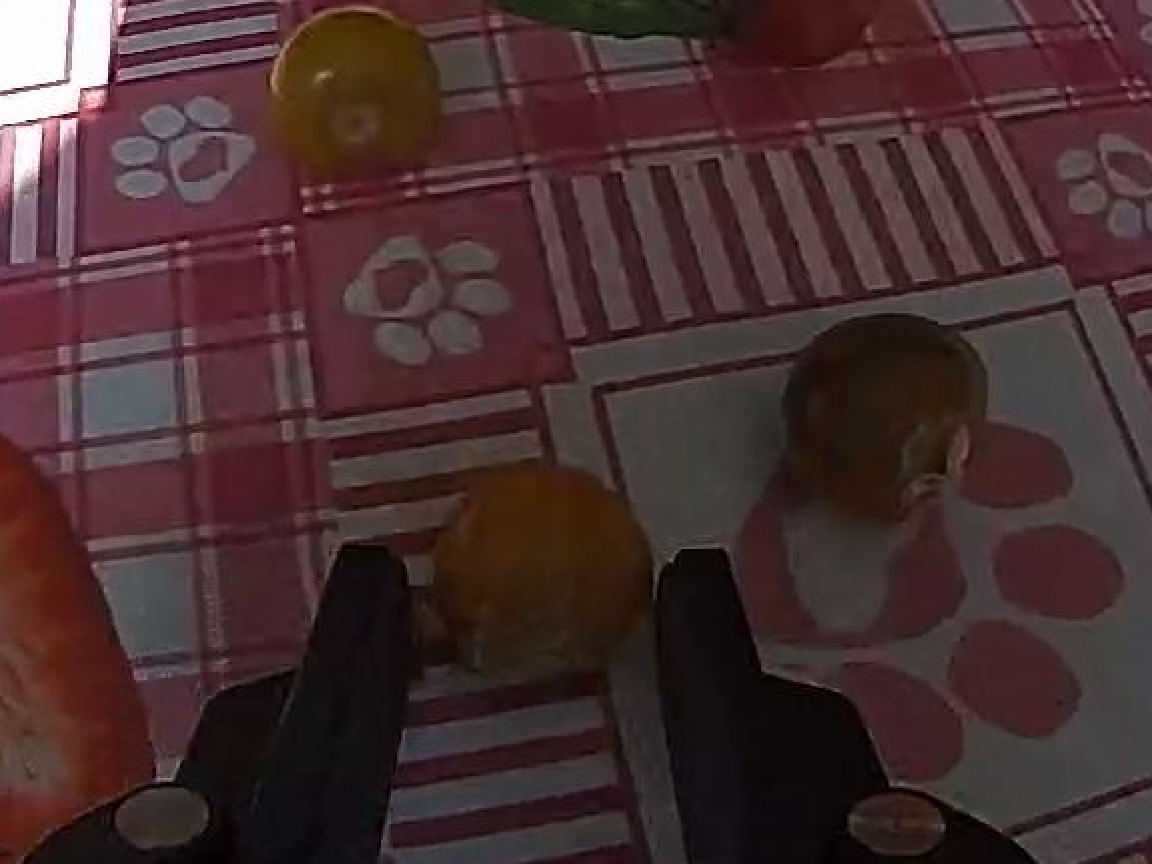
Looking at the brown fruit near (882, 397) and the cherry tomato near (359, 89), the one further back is the cherry tomato.
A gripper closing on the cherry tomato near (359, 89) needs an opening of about 2.0 cm.
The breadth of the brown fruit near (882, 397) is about 2.0 cm.
